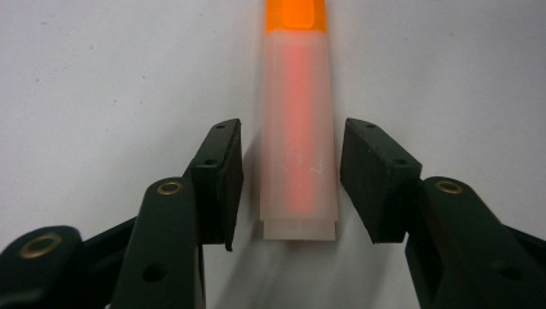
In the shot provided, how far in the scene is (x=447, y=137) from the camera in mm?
113

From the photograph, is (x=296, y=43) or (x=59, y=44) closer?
(x=296, y=43)

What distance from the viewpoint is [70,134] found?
0.371 feet

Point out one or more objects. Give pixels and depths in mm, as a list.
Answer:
- orange marker [296,129]: 95 mm

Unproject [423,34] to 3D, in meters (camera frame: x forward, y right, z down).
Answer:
(0.130, 0.070, -0.057)

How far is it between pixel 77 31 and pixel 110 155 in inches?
2.63

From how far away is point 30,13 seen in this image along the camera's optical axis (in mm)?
133

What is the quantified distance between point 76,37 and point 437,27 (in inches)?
6.66

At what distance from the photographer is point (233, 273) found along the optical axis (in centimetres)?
9.7

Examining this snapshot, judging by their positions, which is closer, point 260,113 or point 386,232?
point 386,232

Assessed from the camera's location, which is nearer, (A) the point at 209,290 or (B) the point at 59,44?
(A) the point at 209,290

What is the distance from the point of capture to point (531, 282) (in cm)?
4.4

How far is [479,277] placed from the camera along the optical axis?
0.044 m

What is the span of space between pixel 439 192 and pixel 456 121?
0.067 meters

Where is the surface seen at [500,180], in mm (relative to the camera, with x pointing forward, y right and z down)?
(108, 88, 10)

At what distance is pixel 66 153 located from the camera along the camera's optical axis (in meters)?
0.110

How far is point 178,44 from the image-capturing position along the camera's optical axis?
0.128m

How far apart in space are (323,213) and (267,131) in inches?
1.31
